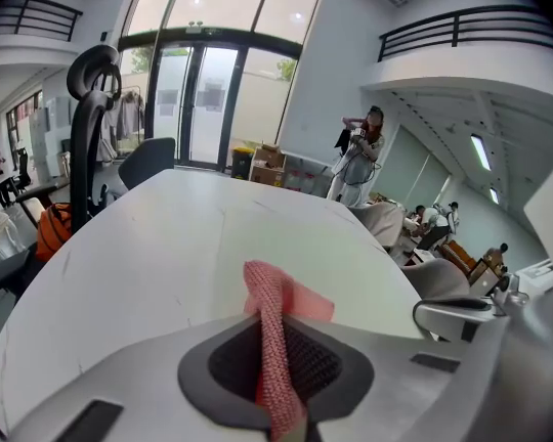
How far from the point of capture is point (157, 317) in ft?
0.390

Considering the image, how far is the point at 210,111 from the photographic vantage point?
7.398 ft

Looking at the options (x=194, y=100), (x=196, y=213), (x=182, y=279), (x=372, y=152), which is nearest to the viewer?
(x=182, y=279)

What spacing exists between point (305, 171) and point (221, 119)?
1.704 m

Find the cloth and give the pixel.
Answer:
(269, 327)

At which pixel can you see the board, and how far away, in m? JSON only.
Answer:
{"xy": [281, 242], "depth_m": 0.287}

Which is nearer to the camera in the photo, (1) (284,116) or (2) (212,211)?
(2) (212,211)

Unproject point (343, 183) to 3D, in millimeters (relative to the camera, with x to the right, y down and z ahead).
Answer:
(758, -431, 1687)

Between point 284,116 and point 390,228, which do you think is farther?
point 284,116

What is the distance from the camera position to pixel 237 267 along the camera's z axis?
21.1 cm

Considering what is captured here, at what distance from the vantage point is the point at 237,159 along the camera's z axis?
250.8 cm

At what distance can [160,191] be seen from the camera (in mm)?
328

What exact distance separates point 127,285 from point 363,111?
11.419 ft

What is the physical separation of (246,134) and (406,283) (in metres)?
2.983

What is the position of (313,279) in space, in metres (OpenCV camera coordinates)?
(0.060, 0.092, 0.230)

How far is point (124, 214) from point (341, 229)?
50.7cm

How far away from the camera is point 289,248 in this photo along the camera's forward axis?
11.07 inches

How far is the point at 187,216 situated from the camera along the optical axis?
0.910 feet

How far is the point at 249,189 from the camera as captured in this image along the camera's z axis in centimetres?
46.6
